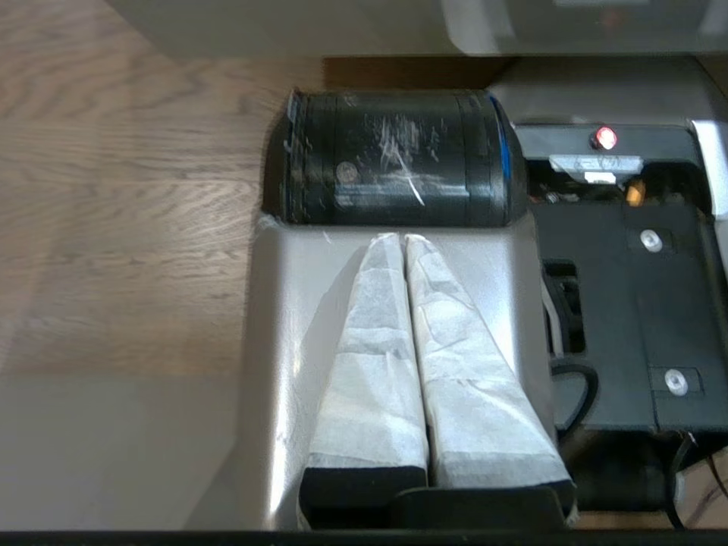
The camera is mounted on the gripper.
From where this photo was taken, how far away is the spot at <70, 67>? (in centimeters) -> 92 centimeters, roughly.
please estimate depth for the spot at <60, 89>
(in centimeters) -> That's 93 centimeters.
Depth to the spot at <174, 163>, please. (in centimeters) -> Roughly 94 centimeters from the viewpoint.
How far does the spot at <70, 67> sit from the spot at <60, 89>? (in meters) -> Around 0.05 meters.
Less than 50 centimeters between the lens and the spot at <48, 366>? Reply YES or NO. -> NO.
